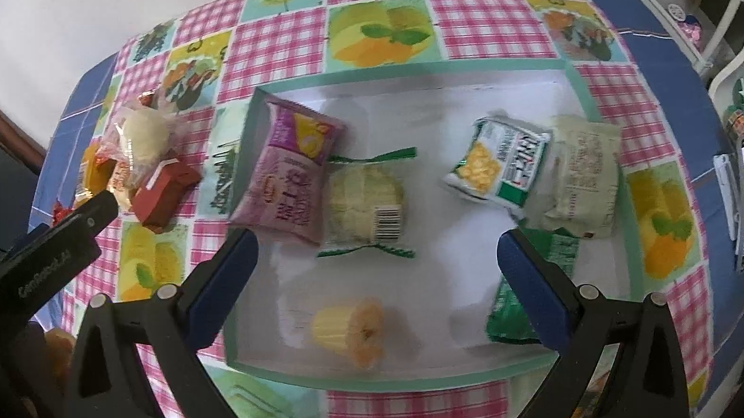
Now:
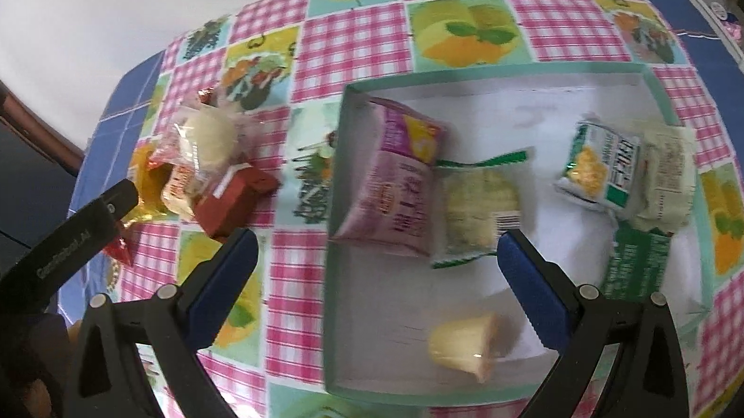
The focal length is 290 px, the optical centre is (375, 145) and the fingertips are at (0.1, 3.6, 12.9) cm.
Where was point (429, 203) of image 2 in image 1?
[317, 195]
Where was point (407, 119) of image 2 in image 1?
[298, 118]
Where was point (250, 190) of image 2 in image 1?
[175, 183]
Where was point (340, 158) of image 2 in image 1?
[243, 154]
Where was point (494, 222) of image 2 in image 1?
[375, 215]
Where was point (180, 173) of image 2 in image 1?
[121, 167]
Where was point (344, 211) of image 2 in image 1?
[239, 200]
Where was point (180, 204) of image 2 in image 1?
[120, 196]
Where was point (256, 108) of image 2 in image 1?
[188, 108]
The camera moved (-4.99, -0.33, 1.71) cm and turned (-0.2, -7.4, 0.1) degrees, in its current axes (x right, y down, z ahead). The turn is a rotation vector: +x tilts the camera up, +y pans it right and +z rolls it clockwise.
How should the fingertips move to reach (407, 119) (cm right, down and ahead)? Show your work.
In image 1: (298, 118)
Lens distortion: small
With the camera's turn undone = (298, 118) rotated by (0.2, 7.4, -0.1) degrees = (337, 118)
Disparity in x = 337 - 407 = -70 px
Pixels from centre = 337 - 375 = -38 px
Depth = (focal length · move right - pixels from centre · move ahead) / disparity = (290 · (-4.99) - (-38) · 1.71) / (-70) = (-1447.1 - (-64.98)) / (-70) = -1382.12 / (-70) = 19.7 cm
Right of the camera = (x - centre x) · depth / focal length = (407 - 375) · 19.7 / 290 = 2.2 cm
Down from the camera = (y - centre y) · depth / focal length = (119 - 145) · 19.7 / 290 = -1.8 cm
Offset = (right, down, depth) - fingertips = (2.2, -1.8, 19.7) - (0.1, 3.6, 12.9) = (2.1, -5.4, 6.8) cm
Between the fingers? no
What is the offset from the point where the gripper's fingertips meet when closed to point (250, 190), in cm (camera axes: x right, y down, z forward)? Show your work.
In image 1: (175, 183)
Lens distortion: too large to triangulate
Depth ≈ 22.2 cm
Right of the camera ≈ -10.3 cm
Down from the camera ≈ 3.8 cm
Offset = (right, down, depth) - fingertips = (-10.3, 3.8, 22.2) - (0.1, 3.6, 12.9) = (-10.4, 0.2, 9.3) cm
Between the fingers? no
